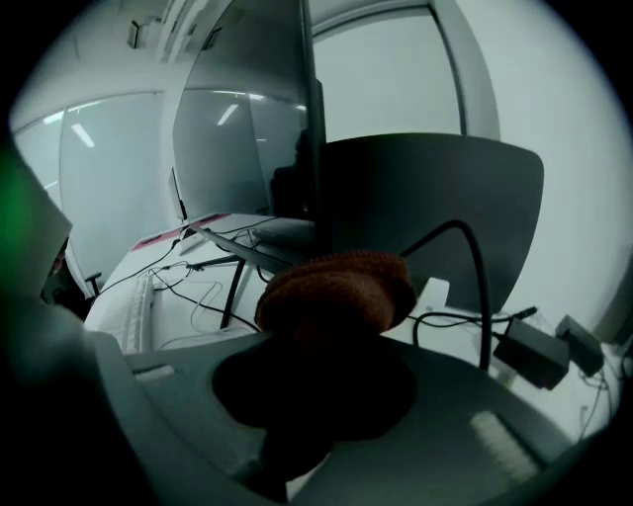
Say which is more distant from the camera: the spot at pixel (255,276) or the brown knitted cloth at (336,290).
The farther one is the spot at pixel (255,276).
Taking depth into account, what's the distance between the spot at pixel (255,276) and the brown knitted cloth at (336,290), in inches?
Somewhere around 11.4 inches.
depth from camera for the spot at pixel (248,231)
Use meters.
That's 0.144 meters.
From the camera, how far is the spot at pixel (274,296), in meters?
It's roughly 0.089 meters from the lens.
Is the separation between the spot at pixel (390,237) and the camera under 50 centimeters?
Yes
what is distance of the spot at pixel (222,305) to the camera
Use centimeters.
About 23.7 centimeters from the camera.
